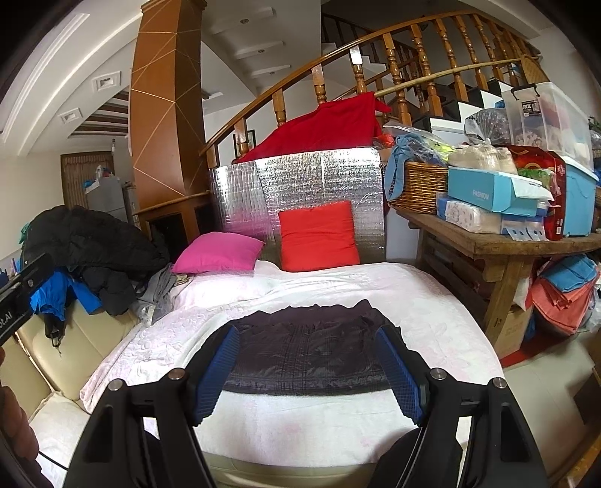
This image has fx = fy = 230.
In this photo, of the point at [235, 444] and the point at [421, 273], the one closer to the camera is the point at [235, 444].
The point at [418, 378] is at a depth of 76 mm.
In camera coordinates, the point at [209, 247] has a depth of 990 mm.
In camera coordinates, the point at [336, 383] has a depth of 414 mm.
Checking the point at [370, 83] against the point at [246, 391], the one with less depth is the point at [246, 391].
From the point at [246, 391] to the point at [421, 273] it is 823 mm.
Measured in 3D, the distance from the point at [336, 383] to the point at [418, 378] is 389 mm.
